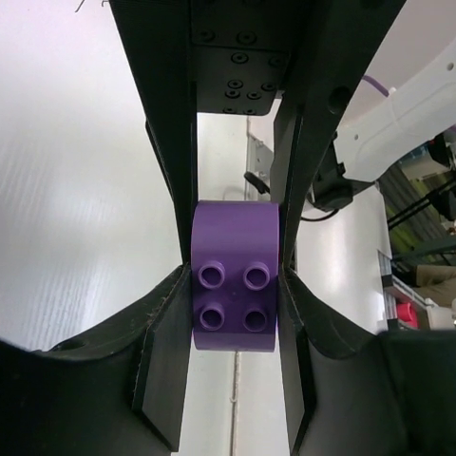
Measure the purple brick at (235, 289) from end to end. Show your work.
True size ≈ 5.8 cm
Edges: (235, 201), (235, 350)
Apparent size = 350 - 201 = 149 px
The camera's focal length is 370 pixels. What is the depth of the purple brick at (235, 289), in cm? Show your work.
Distance = focal length · true size / apparent size = 370 · 5.8 / 149 = 14.4 cm
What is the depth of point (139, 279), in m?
0.358
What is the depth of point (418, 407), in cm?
3.4
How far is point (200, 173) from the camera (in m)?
0.475
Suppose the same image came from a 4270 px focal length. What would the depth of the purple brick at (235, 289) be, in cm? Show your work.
Distance = focal length · true size / apparent size = 4270 · 5.8 / 149 = 166.2 cm
